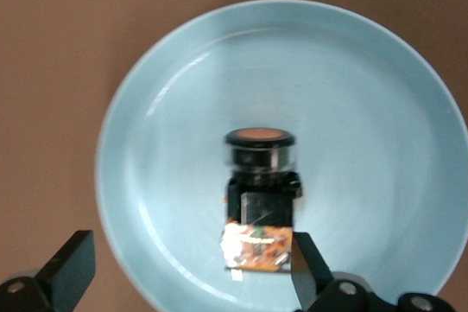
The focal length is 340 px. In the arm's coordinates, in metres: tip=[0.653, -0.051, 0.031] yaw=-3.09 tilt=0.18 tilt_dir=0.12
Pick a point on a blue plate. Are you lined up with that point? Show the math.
Blue plate: pixel (312, 70)
Going straight down, the gripper lands at: (203, 229)
Gap right in the image ≈ 0.059 m
Gap up in the image ≈ 0.087 m
Image right, in the arm's axes = (cos(yaw), sin(yaw)) = (cos(-3.09), sin(-3.09)) = (-0.999, -0.052)
Image up, in the arm's axes = (-sin(yaw), cos(yaw)) = (0.052, -0.999)
Move = gap right × image right + gap up × image up = 0.059 × (-0.999, -0.052) + 0.087 × (0.052, -0.999) = (-0.054, -0.090) m
New position = tip + move = (0.653, -0.051) + (-0.054, -0.090) = (0.599, -0.141) m
Length of the move = √((-0.054)² + (-0.090)²) = 0.105 m
Lined up (within 0.02 m)? 0.105 ≥ 0.02, so no
